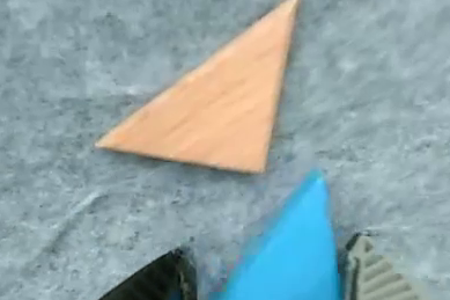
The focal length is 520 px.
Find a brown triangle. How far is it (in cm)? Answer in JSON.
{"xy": [212, 119], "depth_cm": 10.1}
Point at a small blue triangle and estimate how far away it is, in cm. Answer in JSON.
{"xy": [285, 282], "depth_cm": 11.9}
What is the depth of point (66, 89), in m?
0.109
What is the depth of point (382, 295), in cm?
10.2
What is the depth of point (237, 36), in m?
0.104
